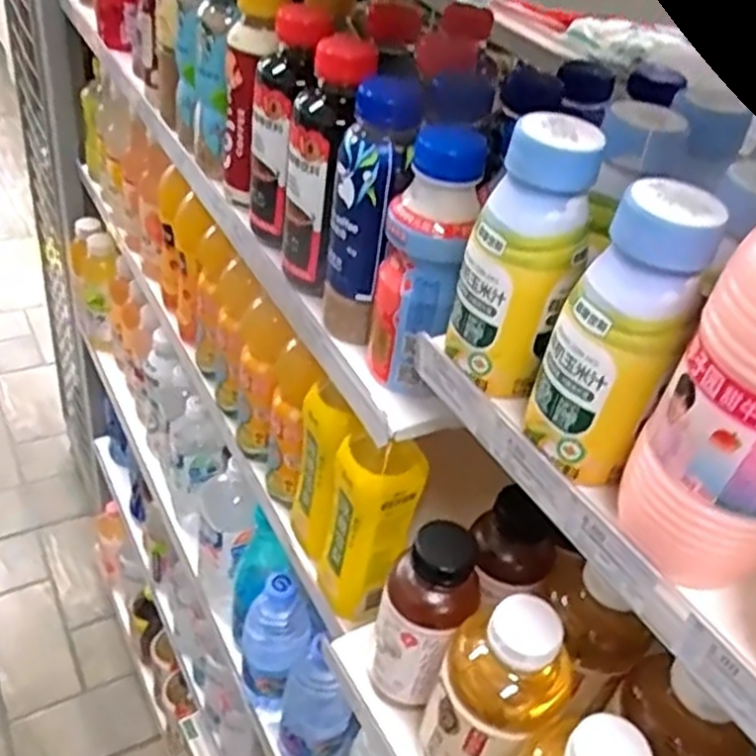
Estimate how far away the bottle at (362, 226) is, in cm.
50.1
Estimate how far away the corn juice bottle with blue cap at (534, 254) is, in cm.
36.7
